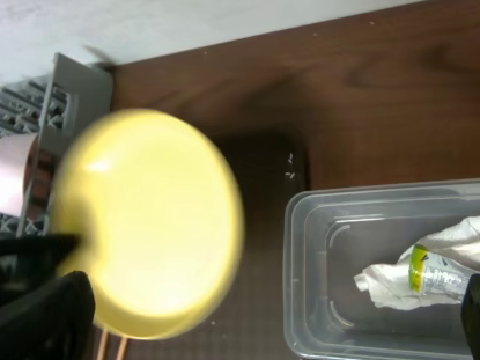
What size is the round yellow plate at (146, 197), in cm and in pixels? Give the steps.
Real span ~ 17.5 cm
Edge pixels: (146, 111), (146, 338)
Apparent span = 338 - 111 = 227 px
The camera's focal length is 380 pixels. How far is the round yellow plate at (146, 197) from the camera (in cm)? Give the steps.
Depth = focal length * real span / apparent span = 380 * 17.5 / 227 = 29.3 cm
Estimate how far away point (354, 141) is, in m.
0.430
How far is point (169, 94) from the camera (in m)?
0.549
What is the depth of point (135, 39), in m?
0.540
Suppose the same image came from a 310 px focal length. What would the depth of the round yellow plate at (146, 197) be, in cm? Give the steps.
Depth = focal length * real span / apparent span = 310 * 17.5 / 227 = 23.9 cm
